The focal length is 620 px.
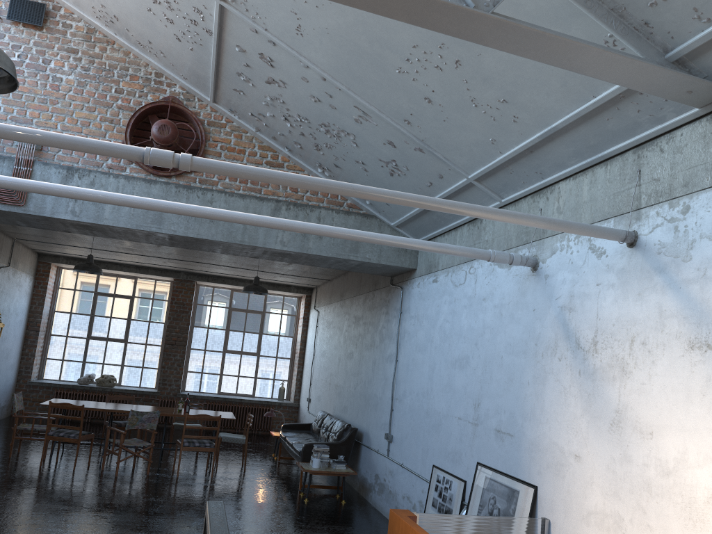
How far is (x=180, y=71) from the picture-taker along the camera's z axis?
25.7 feet

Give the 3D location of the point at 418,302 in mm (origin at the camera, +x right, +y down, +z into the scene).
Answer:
(853, 476, 8357)

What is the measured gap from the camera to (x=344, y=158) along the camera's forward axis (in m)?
7.46

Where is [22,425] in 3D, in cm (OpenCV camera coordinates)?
(-557, 265, 1031)

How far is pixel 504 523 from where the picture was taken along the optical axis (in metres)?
4.73

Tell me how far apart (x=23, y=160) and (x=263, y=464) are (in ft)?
22.3

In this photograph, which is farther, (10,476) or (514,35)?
(10,476)

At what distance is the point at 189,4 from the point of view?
6146 millimetres

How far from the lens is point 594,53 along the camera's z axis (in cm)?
336

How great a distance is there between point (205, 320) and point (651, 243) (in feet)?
45.9

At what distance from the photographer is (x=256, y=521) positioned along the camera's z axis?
759 cm

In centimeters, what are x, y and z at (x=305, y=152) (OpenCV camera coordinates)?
(-65, -148, 796)

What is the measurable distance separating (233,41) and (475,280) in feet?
11.7

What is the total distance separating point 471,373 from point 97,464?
6.76 metres

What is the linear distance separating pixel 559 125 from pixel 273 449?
35.0 feet

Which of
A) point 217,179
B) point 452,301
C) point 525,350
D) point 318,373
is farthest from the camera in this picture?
point 318,373

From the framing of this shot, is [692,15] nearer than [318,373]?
Yes

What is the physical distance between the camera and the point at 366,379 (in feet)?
34.0

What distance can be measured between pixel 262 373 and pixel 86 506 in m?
9.39

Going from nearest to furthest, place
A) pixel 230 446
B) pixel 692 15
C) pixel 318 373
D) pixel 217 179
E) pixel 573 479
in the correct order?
pixel 692 15
pixel 573 479
pixel 217 179
pixel 230 446
pixel 318 373

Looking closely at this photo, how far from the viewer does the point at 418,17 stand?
3.28 meters

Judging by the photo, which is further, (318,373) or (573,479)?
(318,373)

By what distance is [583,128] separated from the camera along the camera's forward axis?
180 inches
